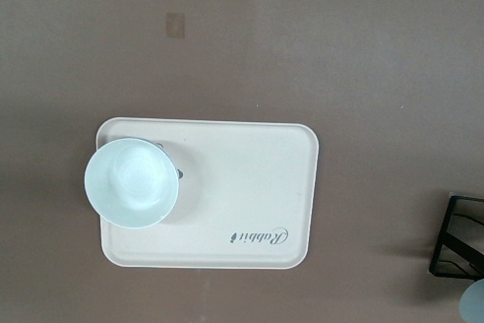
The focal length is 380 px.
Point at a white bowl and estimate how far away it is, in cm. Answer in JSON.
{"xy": [132, 177], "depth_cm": 52.5}
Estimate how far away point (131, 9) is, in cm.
48.3
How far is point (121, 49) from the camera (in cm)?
49.5
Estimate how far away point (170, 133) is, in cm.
52.7
